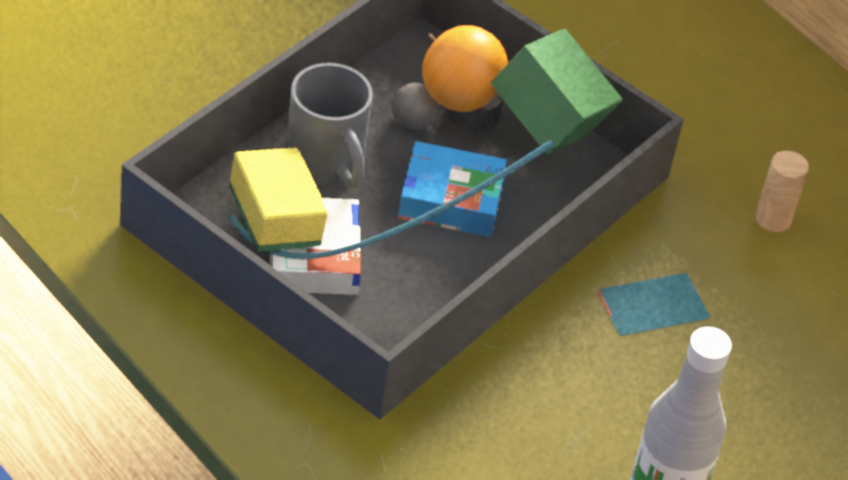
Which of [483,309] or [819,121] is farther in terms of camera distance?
[819,121]

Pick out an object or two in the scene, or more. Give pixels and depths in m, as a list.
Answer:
- box (449,181): 2.221 m

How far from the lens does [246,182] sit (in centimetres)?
213.8

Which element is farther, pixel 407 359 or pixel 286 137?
pixel 286 137

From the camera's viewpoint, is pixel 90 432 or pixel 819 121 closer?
pixel 819 121

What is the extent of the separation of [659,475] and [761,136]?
1.688 ft

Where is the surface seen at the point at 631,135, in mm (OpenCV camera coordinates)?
(188, -95, 2293)

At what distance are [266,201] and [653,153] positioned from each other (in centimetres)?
35.6

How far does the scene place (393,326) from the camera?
2.139 meters

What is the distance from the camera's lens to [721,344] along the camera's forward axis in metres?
1.860

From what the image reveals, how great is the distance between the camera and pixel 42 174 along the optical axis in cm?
221.6

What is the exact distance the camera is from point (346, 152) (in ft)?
7.274

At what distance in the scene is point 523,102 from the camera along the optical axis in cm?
222.5

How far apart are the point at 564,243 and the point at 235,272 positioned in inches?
11.42

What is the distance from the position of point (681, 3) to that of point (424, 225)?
1.347 feet

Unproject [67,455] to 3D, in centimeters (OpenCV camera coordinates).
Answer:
(-41.7, 25.2, 295.9)

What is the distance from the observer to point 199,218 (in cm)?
210.0

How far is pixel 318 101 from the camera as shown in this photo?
2.257 meters
